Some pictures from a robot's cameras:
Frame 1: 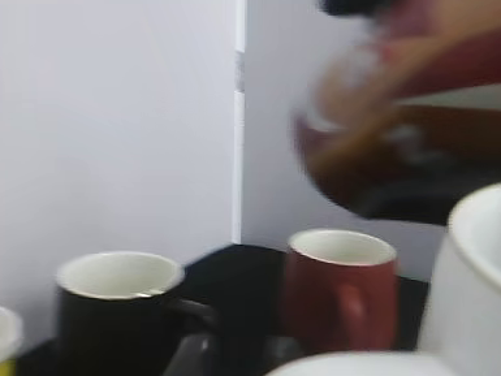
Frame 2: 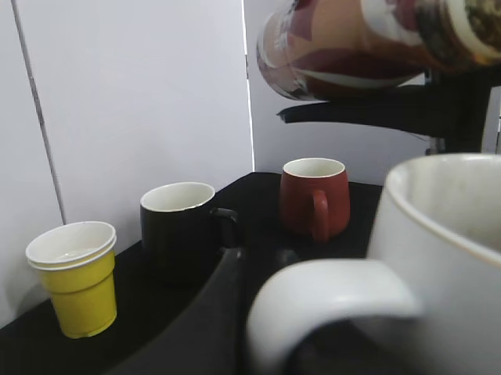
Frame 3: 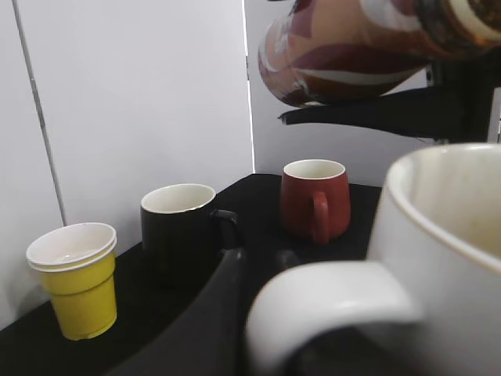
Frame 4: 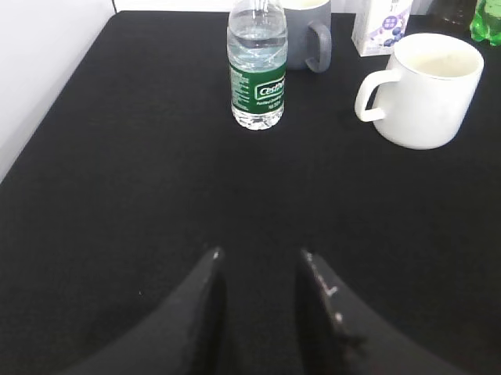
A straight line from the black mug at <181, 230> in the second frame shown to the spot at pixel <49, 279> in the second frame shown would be 125 mm long.
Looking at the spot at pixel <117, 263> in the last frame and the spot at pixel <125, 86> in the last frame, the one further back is the spot at pixel <125, 86> in the last frame.
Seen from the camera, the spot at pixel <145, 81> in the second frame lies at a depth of 505 mm.
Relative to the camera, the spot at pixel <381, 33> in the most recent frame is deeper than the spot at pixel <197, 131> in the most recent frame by 81 mm.
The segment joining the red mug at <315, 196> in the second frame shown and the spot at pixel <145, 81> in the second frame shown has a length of 265 mm.
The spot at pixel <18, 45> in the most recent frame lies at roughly 448 mm from the camera.
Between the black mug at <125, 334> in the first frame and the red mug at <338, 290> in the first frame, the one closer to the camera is the black mug.
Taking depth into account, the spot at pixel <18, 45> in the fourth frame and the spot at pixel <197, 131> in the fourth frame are 233 mm apart.
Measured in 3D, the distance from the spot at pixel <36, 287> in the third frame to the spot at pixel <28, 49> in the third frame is 234 mm.
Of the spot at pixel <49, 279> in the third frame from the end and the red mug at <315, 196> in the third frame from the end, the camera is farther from the red mug at <315, 196> in the third frame from the end.
